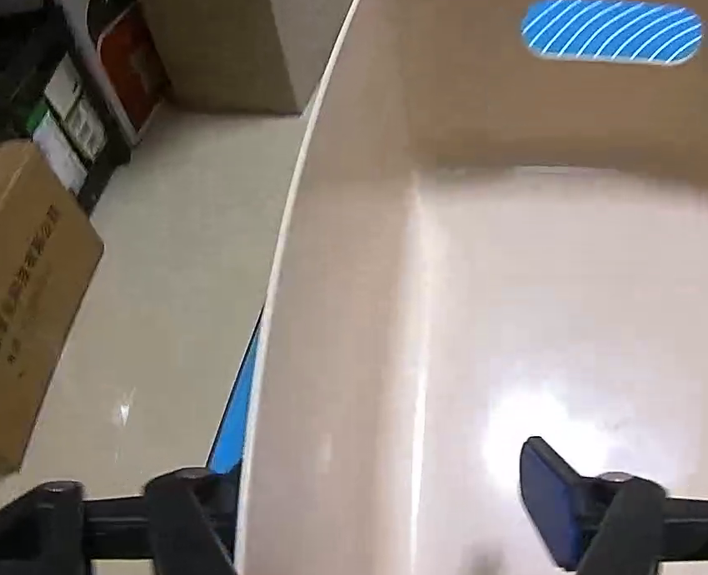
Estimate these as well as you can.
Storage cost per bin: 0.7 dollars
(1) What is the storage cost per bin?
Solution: The storage cost per bin is 0.7 dollars.
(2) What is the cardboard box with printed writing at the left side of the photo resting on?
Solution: The cardboard box is resting on the shiny tiled floor.
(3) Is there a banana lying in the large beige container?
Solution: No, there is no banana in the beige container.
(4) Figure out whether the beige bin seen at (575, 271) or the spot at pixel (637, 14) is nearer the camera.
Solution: The beige bin seen at (575, 271)
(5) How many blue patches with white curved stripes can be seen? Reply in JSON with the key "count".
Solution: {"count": 1}
